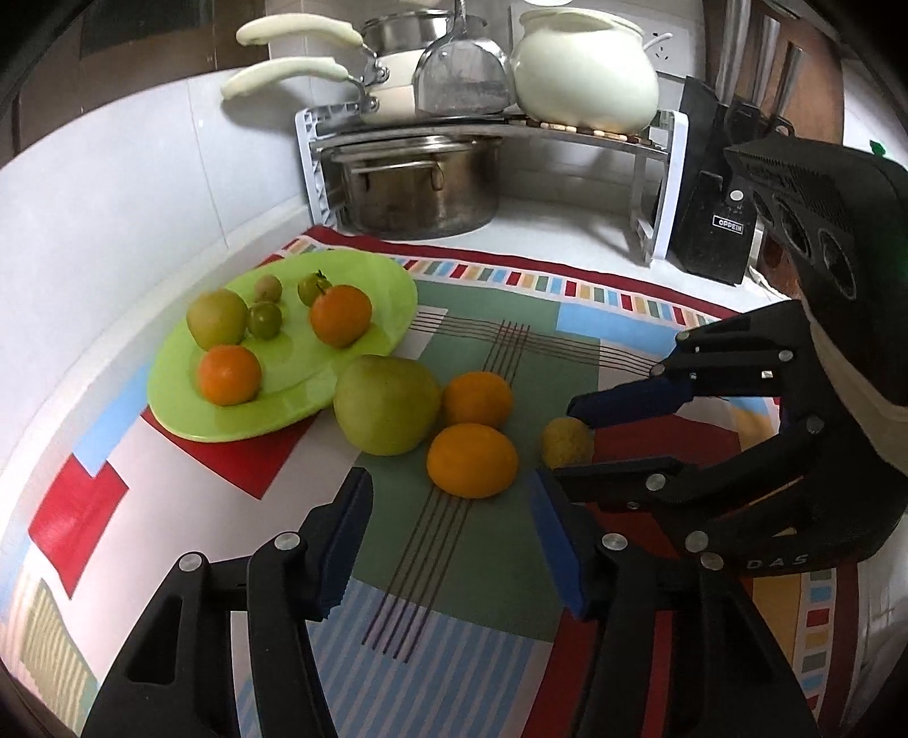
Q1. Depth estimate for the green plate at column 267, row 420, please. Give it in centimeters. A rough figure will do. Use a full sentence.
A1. Seen from the camera, the green plate at column 267, row 420 lies at a depth of 16 cm.

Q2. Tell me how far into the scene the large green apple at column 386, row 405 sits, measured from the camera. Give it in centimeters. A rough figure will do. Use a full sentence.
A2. The distance between the lens and the large green apple at column 386, row 405 is 14 cm.

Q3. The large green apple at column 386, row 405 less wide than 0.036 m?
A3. no

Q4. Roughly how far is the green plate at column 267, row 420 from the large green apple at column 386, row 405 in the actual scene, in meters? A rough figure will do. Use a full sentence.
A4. The distance from the green plate at column 267, row 420 to the large green apple at column 386, row 405 is 0.07 m.

